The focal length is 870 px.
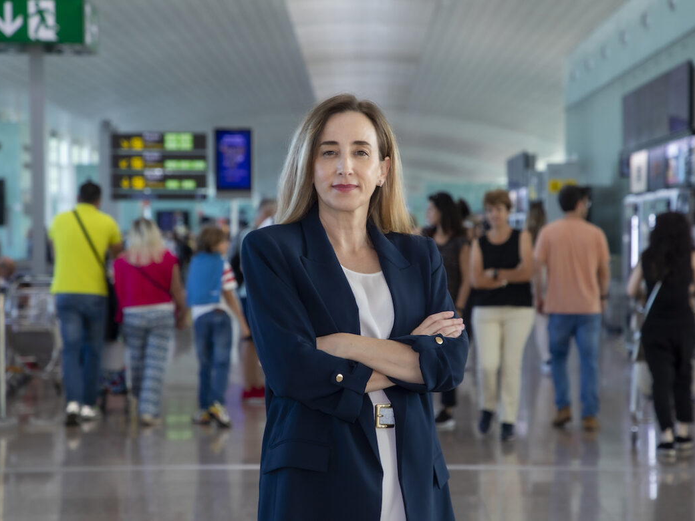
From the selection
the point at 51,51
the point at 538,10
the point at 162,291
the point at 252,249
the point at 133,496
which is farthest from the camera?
the point at 538,10

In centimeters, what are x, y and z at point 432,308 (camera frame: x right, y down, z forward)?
(21, 12, 221)

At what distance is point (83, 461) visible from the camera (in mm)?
5794

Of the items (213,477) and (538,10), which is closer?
(213,477)

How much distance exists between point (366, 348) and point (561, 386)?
16.7 ft

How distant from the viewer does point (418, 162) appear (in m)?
61.2

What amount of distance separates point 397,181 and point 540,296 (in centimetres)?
484

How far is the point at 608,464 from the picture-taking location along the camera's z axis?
5647 millimetres

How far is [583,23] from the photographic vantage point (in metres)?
21.9

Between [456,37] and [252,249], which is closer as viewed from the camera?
[252,249]

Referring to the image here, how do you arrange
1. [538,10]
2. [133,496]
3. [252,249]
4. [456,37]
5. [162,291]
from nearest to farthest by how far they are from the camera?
[252,249] → [133,496] → [162,291] → [538,10] → [456,37]

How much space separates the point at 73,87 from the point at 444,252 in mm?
26065

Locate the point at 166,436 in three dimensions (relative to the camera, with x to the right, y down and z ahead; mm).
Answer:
(-1362, 1327, 6575)

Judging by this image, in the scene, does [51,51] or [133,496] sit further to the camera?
[51,51]

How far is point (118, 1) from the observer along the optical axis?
69.5 feet

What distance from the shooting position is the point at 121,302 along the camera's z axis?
713 cm

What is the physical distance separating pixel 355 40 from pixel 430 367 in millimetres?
27182

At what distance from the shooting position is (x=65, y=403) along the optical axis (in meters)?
7.58

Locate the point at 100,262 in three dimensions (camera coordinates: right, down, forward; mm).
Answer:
(-2021, 14, 7136)

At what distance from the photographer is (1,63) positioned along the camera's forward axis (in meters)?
24.7

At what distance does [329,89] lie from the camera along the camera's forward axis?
38.1 m

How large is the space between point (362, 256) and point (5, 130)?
19671mm

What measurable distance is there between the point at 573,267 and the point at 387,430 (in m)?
4.85
